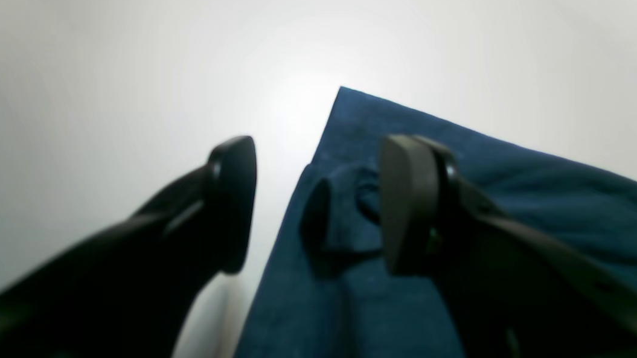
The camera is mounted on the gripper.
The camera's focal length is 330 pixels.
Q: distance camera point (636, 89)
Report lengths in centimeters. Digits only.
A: 23.8
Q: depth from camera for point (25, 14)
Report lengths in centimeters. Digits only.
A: 21.7
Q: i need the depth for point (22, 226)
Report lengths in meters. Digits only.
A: 0.177
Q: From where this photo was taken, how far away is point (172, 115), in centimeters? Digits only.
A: 20.2
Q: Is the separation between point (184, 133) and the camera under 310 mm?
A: yes
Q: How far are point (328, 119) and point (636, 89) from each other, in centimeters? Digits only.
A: 23.5
